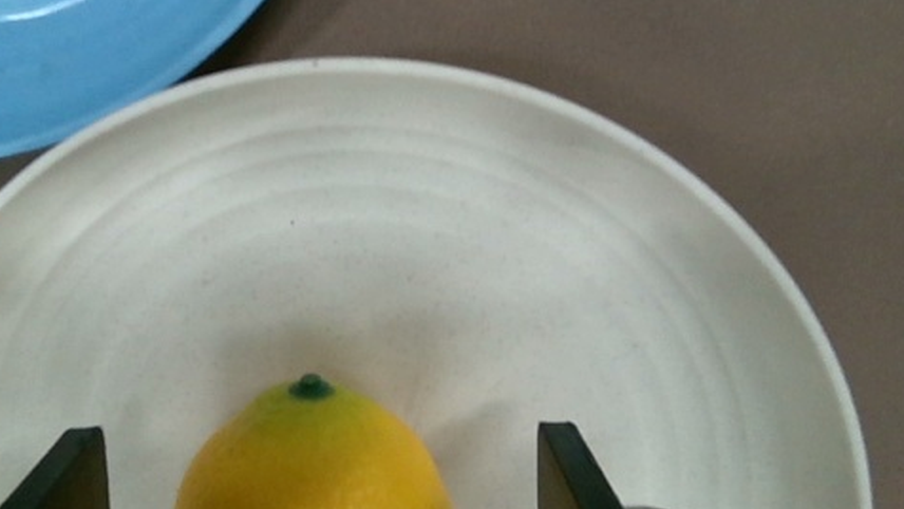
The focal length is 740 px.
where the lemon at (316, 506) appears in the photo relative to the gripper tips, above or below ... below
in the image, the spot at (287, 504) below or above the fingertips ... below
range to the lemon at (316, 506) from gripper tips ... 3.2 cm
